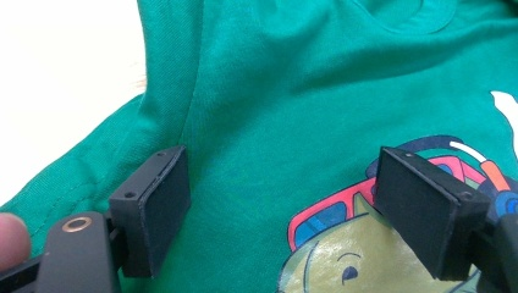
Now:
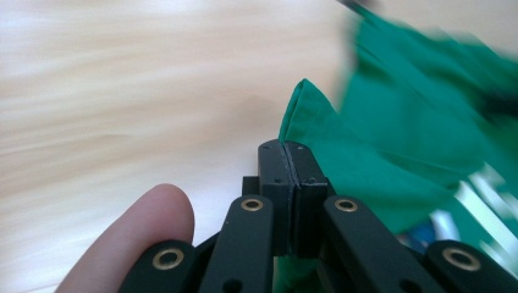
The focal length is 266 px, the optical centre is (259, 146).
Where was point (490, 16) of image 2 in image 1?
out of view
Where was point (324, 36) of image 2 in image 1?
out of view
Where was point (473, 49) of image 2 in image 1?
out of view
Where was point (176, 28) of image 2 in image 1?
out of view
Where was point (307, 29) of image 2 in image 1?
out of view
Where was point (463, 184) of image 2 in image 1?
out of view
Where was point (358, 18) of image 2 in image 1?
out of view
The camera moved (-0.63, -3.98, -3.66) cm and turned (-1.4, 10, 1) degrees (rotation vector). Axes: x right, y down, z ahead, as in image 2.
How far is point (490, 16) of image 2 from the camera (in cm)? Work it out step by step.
Same point in image 1: out of view, so can't triangulate
Depth by eye ≈ 30.2 cm
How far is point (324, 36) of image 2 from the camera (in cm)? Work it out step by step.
Same point in image 1: out of view, so can't triangulate
Depth by eye ≈ 23.9 cm
